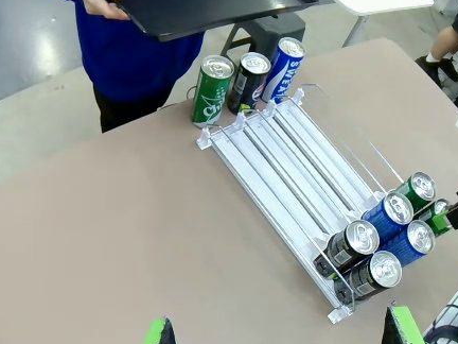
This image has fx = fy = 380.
Q1. To stop the blue Pocari Sweat can near column 415, row 242 from being pushed sideways into the green can near column 216, row 69, which side of the blue Pocari Sweat can near column 415, row 242 should a stopper go on, left or right, as the camera sees it?
A1. left

Q2. To crop this photo so the blue Pocari Sweat can near column 415, row 242 is cut out but the green can near column 216, row 69 stays in, which side should be trimmed: right or left?
A2. right

